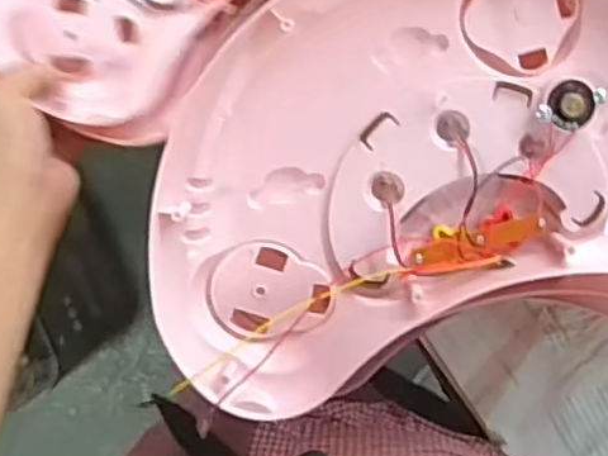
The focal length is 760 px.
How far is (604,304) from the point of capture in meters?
0.50

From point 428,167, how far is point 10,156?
22.5cm

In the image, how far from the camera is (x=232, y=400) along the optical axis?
0.43m

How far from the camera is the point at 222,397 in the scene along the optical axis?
1.393 ft

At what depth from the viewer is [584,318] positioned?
0.58 meters

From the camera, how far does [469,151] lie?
0.42 metres

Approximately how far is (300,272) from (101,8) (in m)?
0.22

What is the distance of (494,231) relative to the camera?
1.402 feet

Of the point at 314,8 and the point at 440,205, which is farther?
the point at 440,205

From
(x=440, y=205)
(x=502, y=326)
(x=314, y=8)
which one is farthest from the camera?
(x=502, y=326)

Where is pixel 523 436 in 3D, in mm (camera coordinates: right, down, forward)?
(169, 160, 579)

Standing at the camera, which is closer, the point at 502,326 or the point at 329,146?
the point at 329,146

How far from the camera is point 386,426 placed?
0.53 meters

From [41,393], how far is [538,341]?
3.100 feet

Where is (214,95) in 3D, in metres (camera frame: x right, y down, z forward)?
(-0.044, -0.069, 0.408)

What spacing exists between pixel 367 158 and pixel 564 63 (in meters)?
0.12

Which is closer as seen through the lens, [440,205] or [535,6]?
[535,6]

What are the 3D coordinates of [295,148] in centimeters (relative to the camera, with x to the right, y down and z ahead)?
(-0.3, -4.4, 43.2)

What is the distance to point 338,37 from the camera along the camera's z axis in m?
0.41

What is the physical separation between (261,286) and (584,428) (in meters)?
0.30

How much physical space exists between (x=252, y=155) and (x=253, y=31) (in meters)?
0.07

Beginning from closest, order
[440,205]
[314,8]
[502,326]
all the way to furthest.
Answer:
[314,8]
[440,205]
[502,326]

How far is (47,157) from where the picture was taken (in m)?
0.47
